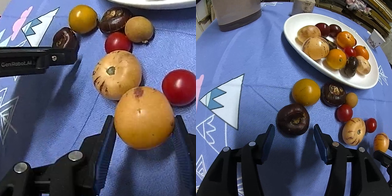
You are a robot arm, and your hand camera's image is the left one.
When the larger speckled fruit at [117, 76] and point [141, 95] are compared by camera distance, the farther is the larger speckled fruit at [117, 76].
Looking at point [6, 28] and point [156, 32], the camera sits closer to point [156, 32].
The estimated depth of point [142, 79] from the camera is 17.5 cm.
The camera is separated from point [4, 128] by 28.7 cm.
When point [158, 156] and point [53, 137] are compared by camera distance, the farther is point [53, 137].
